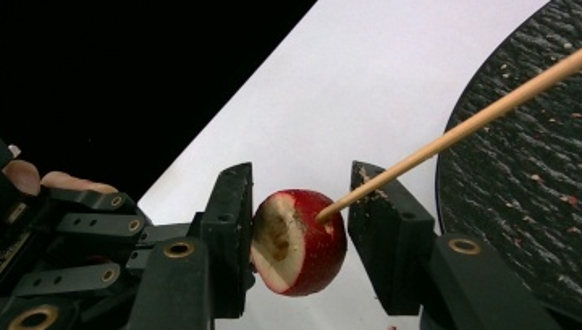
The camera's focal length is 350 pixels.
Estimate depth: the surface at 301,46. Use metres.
It's roughly 0.406 metres from the lens.
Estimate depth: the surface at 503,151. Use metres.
It's roughly 0.148 metres from the lens.
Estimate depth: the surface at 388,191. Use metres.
It's roughly 0.083 metres from the lens.
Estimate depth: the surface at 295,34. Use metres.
It's roughly 0.440 metres from the lens.
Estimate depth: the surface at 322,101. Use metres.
It's roughly 0.303 metres from the lens.
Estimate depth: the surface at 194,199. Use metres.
It's roughly 0.357 metres from the lens.
